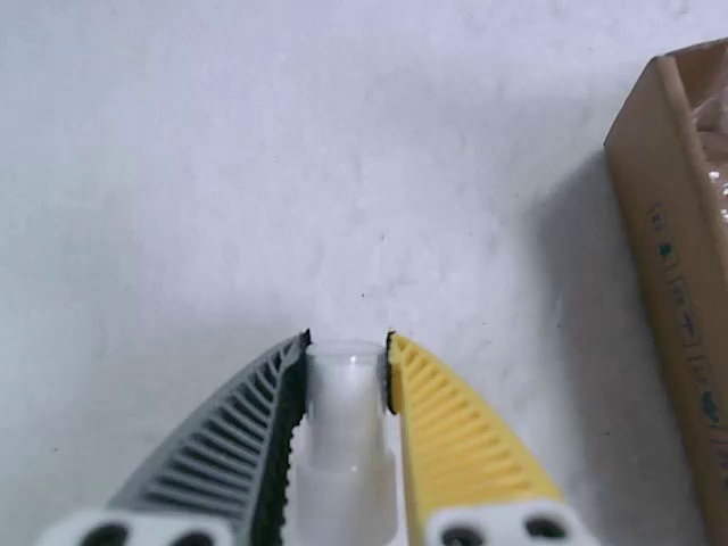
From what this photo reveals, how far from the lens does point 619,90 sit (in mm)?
190

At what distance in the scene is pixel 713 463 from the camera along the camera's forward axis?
0.14 m

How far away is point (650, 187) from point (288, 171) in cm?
13.2

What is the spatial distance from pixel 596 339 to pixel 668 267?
3.3cm

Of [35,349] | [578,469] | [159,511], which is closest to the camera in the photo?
[159,511]

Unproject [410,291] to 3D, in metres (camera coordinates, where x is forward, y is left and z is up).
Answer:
(0.188, -0.016, -0.007)

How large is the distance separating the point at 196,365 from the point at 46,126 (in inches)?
5.75

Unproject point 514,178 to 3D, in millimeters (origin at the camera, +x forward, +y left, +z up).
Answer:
(190, -55, 35)

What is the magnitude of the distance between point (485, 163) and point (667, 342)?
8.7cm

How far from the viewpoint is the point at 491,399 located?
0.17 metres

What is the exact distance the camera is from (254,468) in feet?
0.29

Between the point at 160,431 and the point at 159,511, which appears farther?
the point at 160,431

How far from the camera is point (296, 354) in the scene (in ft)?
0.42

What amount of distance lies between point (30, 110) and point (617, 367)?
28.3 centimetres

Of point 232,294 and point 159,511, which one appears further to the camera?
point 232,294

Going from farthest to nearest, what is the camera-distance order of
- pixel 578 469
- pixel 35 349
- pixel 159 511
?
pixel 35 349 > pixel 578 469 > pixel 159 511

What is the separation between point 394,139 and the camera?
0.673ft

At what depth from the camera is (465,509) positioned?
0.268 ft

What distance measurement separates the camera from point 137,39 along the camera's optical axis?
24.8 cm

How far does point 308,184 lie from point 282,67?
0.191 ft

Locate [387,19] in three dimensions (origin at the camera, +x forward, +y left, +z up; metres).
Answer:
(0.219, -0.009, 0.107)

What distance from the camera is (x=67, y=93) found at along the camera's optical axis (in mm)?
249
